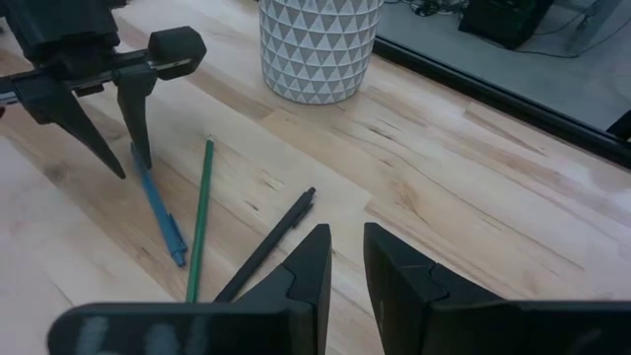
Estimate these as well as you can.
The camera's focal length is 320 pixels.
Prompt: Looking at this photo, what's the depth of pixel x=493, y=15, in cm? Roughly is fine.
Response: 240 cm.

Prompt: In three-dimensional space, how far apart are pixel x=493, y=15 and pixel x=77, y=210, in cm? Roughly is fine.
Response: 291 cm.

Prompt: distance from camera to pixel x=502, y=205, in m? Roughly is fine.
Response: 0.31 m.

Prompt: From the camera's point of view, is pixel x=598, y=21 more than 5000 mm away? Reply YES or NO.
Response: NO.

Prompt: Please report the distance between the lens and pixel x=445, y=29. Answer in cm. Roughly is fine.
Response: 256 cm.

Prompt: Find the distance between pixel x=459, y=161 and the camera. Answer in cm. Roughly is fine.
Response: 35 cm.

